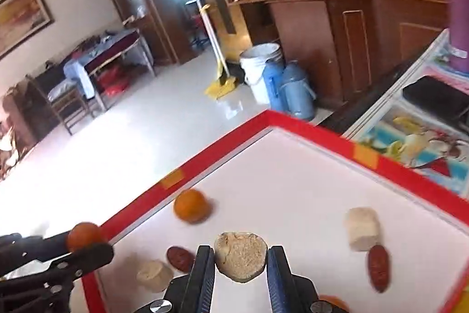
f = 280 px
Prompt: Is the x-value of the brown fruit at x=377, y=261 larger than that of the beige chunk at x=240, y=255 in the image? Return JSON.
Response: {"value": "yes"}

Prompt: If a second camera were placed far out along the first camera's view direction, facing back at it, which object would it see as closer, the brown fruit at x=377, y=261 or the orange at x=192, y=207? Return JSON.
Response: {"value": "the orange"}

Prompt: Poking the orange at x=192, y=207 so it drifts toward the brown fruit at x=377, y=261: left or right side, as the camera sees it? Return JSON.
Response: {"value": "left"}

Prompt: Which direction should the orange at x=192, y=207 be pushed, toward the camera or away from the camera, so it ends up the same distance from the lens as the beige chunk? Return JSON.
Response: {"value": "toward the camera"}

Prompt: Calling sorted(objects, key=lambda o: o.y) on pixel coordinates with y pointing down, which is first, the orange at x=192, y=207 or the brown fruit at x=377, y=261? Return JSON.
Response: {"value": "the orange"}

